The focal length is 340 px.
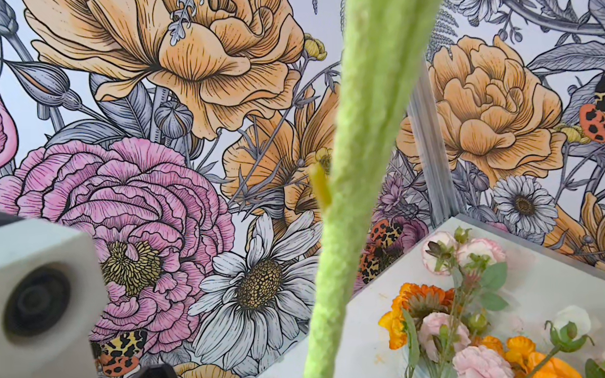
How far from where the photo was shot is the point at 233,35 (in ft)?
1.818

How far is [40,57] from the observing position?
1.559ft

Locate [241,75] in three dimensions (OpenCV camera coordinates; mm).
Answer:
(-91, -159, 570)

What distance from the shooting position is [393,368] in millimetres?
525

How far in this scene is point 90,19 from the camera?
48.7cm

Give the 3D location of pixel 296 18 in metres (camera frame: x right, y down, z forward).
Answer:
(-0.006, -0.247, 0.585)

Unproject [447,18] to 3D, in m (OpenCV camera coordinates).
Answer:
(0.237, -0.254, 0.576)

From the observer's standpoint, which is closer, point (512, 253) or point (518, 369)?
point (518, 369)

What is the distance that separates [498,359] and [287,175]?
42.8 centimetres

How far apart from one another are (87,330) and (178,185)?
0.476 m

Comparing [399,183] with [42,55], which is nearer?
[42,55]

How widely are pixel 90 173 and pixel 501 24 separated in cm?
61.4

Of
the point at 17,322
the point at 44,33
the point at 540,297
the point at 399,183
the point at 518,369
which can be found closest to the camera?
the point at 17,322

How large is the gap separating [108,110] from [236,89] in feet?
0.585

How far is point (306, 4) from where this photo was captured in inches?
23.10

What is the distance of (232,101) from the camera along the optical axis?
0.573 meters

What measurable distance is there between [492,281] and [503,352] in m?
0.122

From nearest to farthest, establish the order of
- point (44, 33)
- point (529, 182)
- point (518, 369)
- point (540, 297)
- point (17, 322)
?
point (17, 322), point (518, 369), point (44, 33), point (540, 297), point (529, 182)

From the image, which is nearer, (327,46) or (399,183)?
(327,46)

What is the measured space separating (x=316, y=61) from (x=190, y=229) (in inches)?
13.34

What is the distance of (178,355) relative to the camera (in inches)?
24.74

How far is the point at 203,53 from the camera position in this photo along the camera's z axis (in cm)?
54.3

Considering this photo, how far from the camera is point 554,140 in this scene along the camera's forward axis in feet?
1.642
